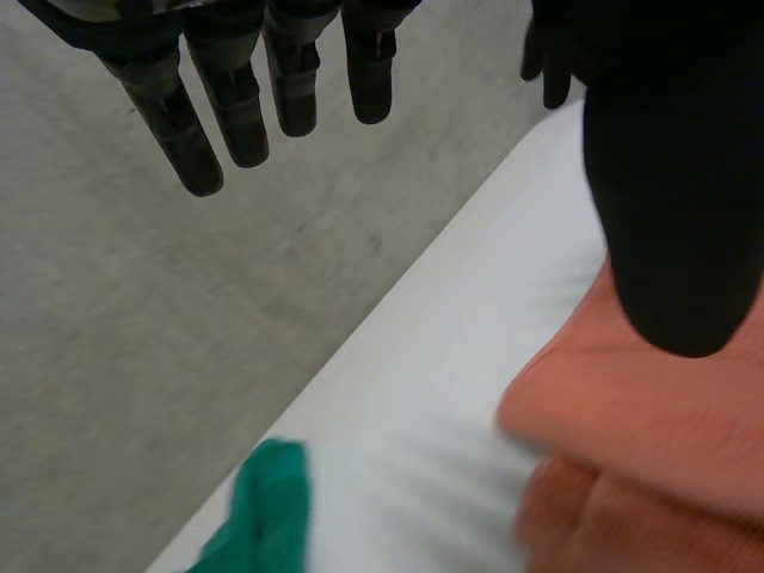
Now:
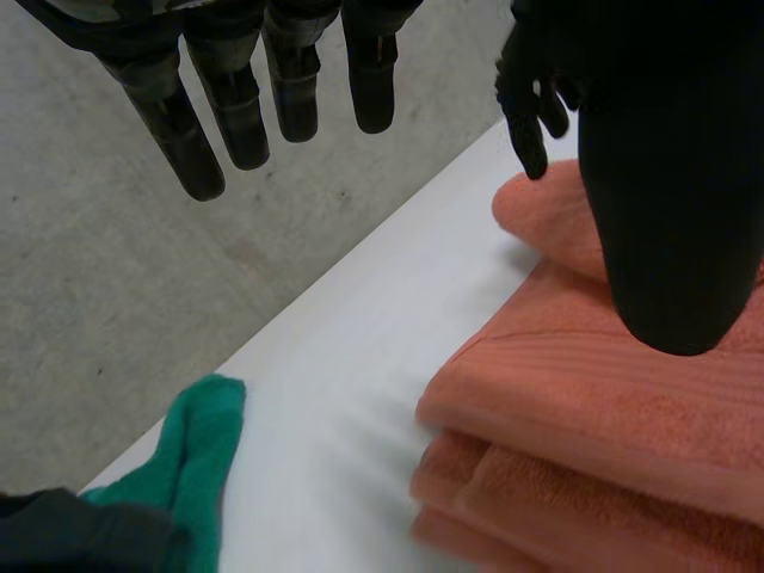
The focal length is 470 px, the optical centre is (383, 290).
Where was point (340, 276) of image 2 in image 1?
[383, 321]
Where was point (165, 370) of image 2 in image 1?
[217, 437]
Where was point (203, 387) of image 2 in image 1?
[264, 453]
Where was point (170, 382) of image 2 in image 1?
[222, 449]
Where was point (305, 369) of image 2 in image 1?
[367, 424]
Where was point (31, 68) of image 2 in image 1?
[68, 157]
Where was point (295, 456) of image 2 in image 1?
[379, 523]
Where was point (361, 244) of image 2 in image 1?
[397, 285]
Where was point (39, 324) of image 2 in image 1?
[91, 404]
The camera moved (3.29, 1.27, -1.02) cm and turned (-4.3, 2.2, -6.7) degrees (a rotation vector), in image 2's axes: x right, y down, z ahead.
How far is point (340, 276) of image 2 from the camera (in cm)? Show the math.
Match in image 1: (383, 321)
Lens distortion: small
Corrected for the turn = (383, 321) rotated by (4.3, -2.2, 6.7) degrees = (363, 285)
Shift in x = 363 - 340 = 23 px
Pixels from centre = 363 - 383 = -20 px
Depth = (focal length * move right - pixels from centre * move ahead) / shift = (470 * 3.29 - (-20) * (-1.02)) / 23 = (1546.3 - 20.4) / 23 = 1525.9 / 23 = 66.3 cm
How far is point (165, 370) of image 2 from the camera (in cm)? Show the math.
Match in image 1: (217, 437)
Lens distortion: small
Corrected for the turn = (217, 437) rotated by (4.3, -2.2, 6.7) degrees = (186, 380)
Shift in x = 186 - 165 = 21 px
Pixels from centre = 186 - 383 = -197 px
Depth = (focal length * move right - pixels from centre * move ahead) / shift = (470 * 3.29 - (-197) * (-1.02)) / 21 = (1546.3 - 200.94) / 21 = 1345.36 / 21 = 64.1 cm
